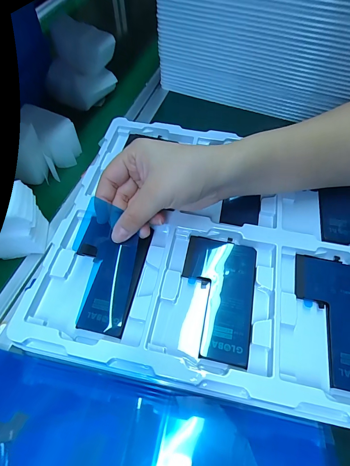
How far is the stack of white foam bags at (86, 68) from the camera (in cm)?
41.9
